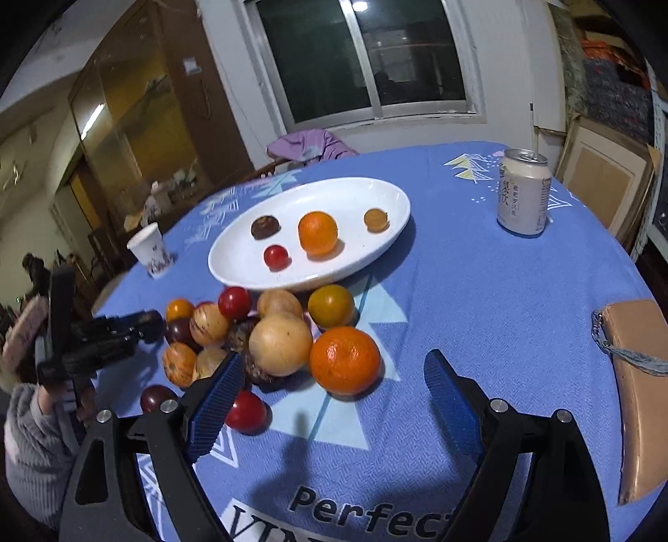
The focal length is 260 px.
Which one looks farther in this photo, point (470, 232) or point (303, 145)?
point (303, 145)

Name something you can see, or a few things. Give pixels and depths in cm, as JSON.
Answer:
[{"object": "matte can", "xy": [523, 192], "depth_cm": 20.0}, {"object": "pebbly orange", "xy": [345, 360], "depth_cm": 14.7}]

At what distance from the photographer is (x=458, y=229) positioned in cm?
27.0

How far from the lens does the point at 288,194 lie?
0.398 meters

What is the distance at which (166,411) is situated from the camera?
0.205 ft

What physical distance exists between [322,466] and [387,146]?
140.6 cm

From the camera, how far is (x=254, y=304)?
255 millimetres

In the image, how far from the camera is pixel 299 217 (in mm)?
375

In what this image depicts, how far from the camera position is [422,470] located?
11.2 cm

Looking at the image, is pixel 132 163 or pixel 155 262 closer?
pixel 155 262

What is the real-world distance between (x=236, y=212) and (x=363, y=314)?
405 millimetres

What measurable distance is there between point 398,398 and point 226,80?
1.699 metres

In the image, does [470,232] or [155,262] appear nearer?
[470,232]

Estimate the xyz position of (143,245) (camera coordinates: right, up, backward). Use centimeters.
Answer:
(-32.8, 6.7, -34.5)

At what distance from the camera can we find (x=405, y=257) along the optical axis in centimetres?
25.8

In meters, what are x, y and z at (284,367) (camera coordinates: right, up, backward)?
(-0.032, -0.053, -0.154)

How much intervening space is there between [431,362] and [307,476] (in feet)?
0.345

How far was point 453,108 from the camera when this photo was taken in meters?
1.051
